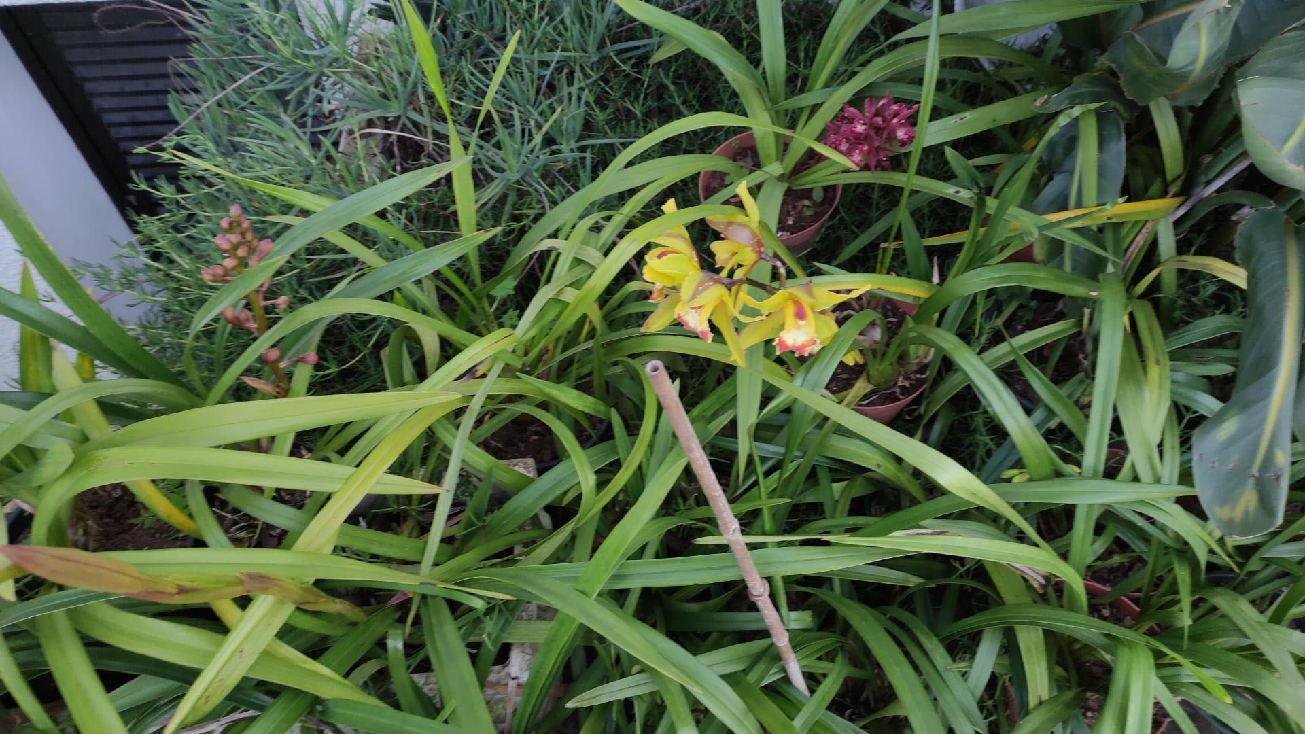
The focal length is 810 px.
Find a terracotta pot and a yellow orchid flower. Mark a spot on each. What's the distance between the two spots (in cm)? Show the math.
Terracotta pot: pixel (787, 240), depth ≈ 82.1 cm
Yellow orchid flower: pixel (795, 319), depth ≈ 51.7 cm
Offset in the image plane ≈ 10.8 cm
Depth offset = 82.1 − 51.7 = 30.4 cm
Distance = √(offset in the image plane² + depth offset²) = √(10.8² + 30.4²) = 32.3 cm
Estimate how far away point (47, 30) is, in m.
1.024
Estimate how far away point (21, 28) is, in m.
1.014
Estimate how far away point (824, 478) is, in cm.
72.9
